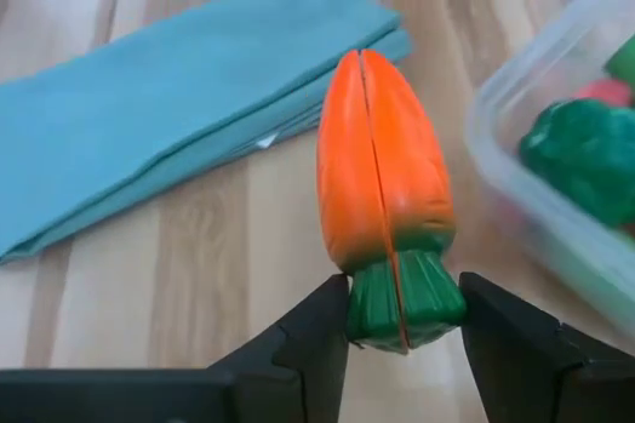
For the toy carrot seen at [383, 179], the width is 3.4 cm.
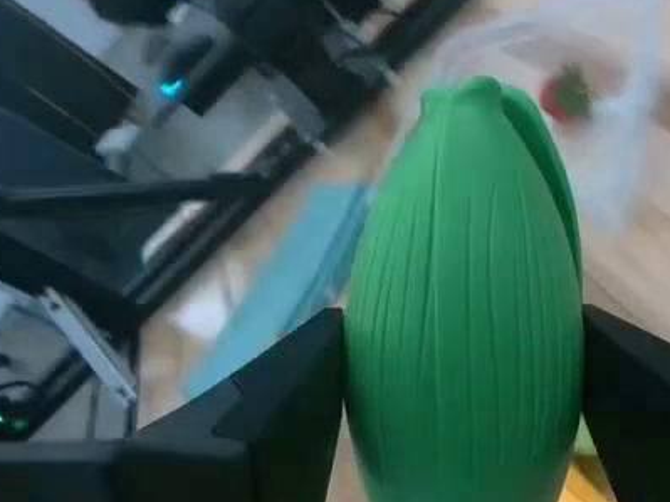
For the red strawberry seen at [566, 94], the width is 3.3 cm.
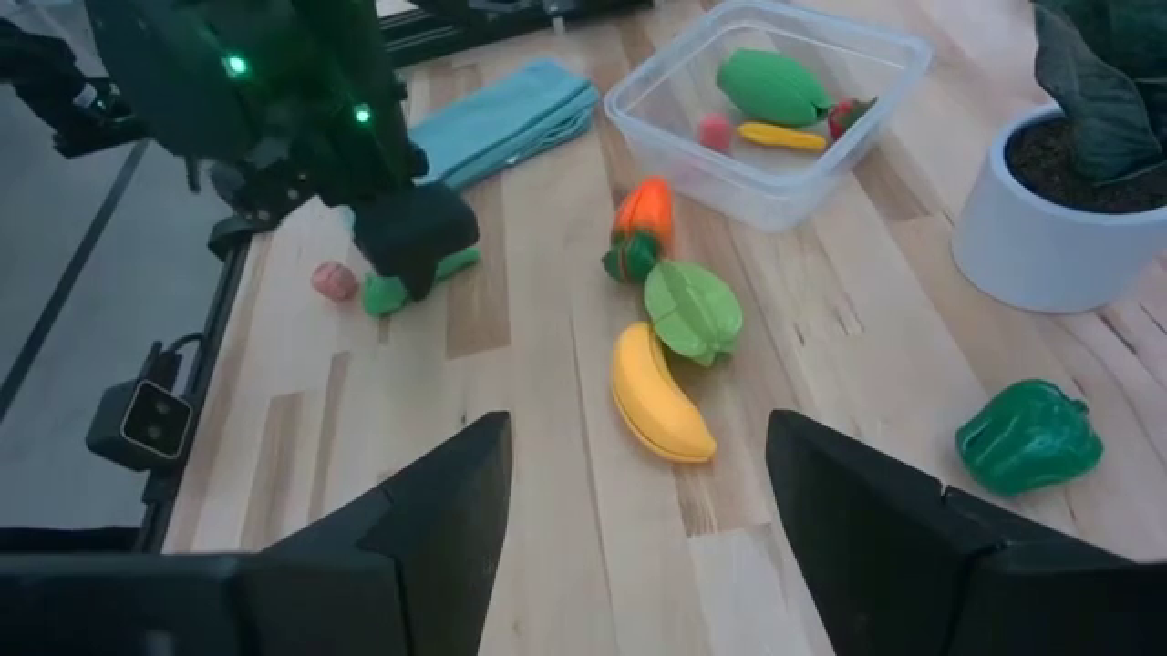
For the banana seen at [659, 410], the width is 3.4 cm.
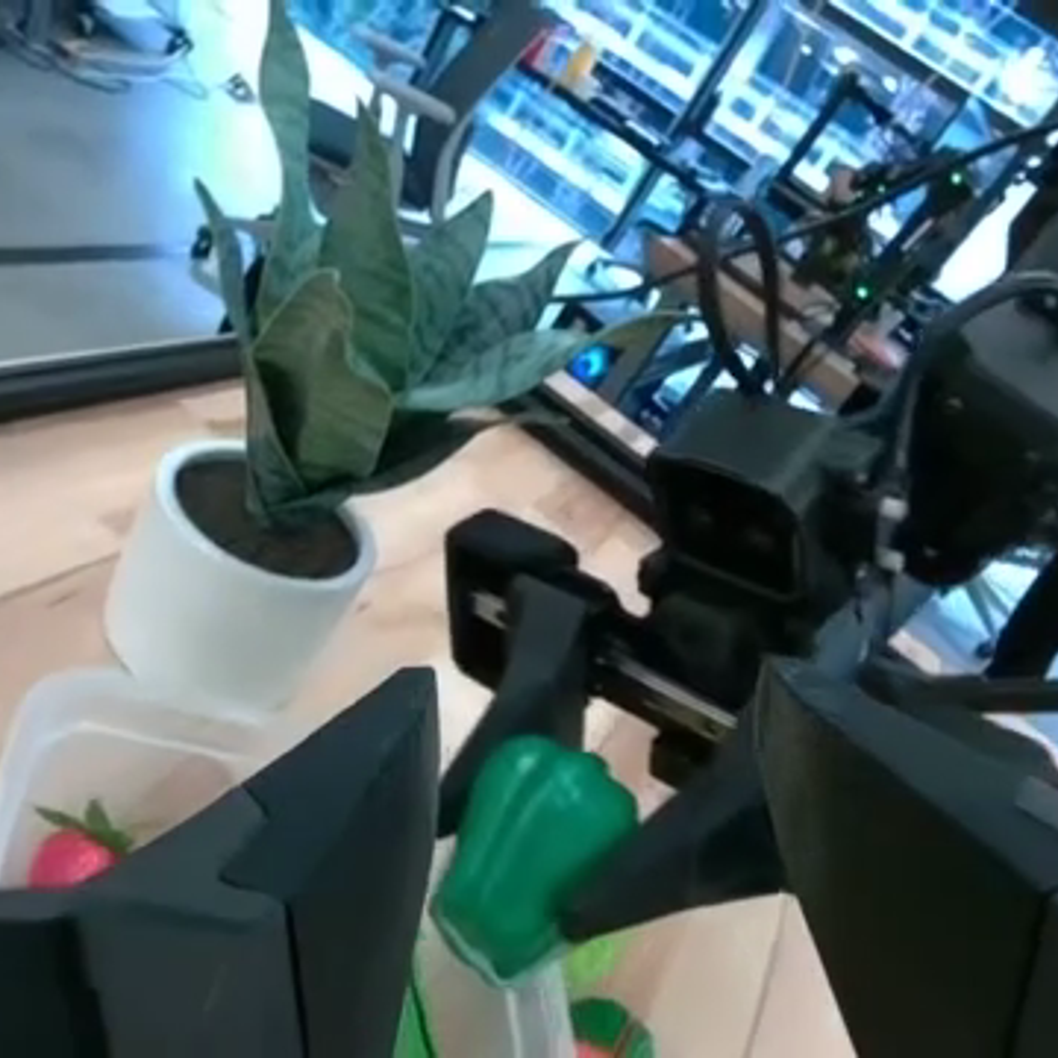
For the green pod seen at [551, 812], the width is 2.9 cm.
